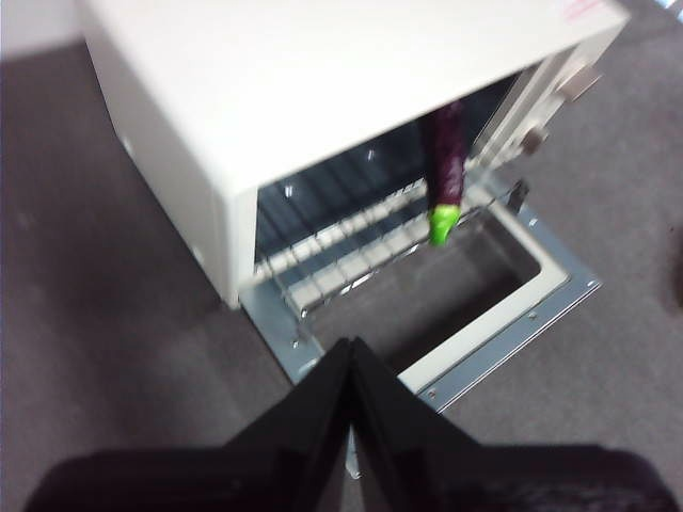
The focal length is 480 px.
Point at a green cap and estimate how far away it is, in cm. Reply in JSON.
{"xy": [444, 216], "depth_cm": 39.2}
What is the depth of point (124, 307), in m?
0.414
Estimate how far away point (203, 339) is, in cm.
41.5
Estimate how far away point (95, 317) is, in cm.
40.6
